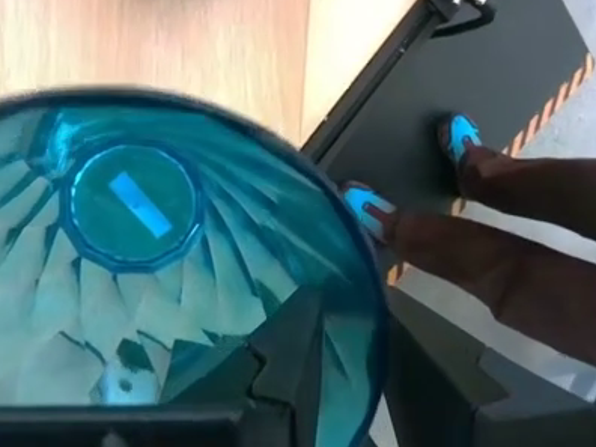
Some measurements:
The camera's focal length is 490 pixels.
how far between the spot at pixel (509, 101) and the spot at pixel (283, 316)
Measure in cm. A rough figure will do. Roughly 155 cm.
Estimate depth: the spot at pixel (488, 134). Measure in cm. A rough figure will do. I'd estimate 145 cm.
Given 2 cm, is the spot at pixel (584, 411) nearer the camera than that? no
